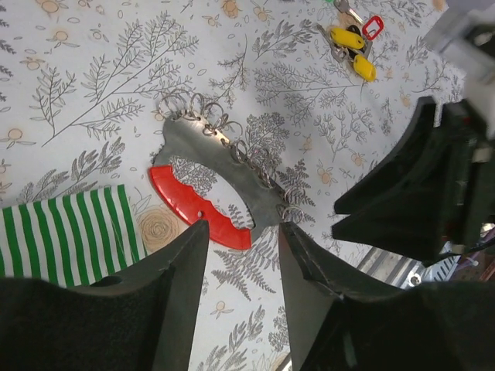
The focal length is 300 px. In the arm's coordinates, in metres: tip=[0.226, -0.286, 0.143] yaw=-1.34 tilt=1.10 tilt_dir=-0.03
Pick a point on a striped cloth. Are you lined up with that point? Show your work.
Striped cloth: at (73, 239)
Going straight down, the gripper lands at: (174, 231)
Offset right in the image ≈ -0.078 m
Offset up in the image ≈ -0.007 m
Image right, in the arm's axes = (cos(yaw), sin(yaw)) = (cos(-1.34), sin(-1.34)) = (0.229, -0.973)
Image up, in the arm's axes = (-sin(yaw), cos(yaw)) = (0.973, 0.229)
Move = offset right × image right + offset up × image up = -0.078 × (0.229, -0.973) + (-0.007) × (0.973, 0.229) = (-0.025, 0.074) m
New position = tip + move = (0.226, -0.286) + (-0.025, 0.074) = (0.201, -0.212) m
Distance to move = √((-0.025)² + 0.074²) = 0.078 m
Lined up (within 0.02 m)? 0.078 ≥ 0.02, so no
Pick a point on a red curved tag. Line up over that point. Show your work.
Red curved tag: at (179, 196)
Going straight down, the gripper lands at: (174, 231)
Offset right in the image ≈ 0.002 m
Offset up in the image ≈ 0.030 m
Image right, in the arm's axes = (cos(yaw), sin(yaw)) = (cos(-1.34), sin(-1.34)) = (0.229, -0.973)
Image up, in the arm's axes = (-sin(yaw), cos(yaw)) = (0.973, 0.229)
Move = offset right × image right + offset up × image up = 0.002 × (0.229, -0.973) + 0.030 × (0.973, 0.229) = (0.030, 0.005) m
New position = tip + move = (0.226, -0.286) + (0.030, 0.005) = (0.256, -0.281) m
Distance to move = √(0.030² + 0.005²) = 0.030 m
Lined up to begin with (within 0.02 m)? 0.030 ≥ 0.02, so no
